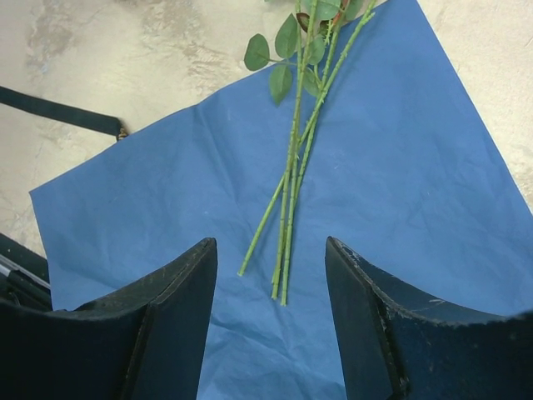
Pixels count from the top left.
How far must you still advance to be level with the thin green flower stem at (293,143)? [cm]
19.2 centimetres
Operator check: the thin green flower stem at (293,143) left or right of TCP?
right
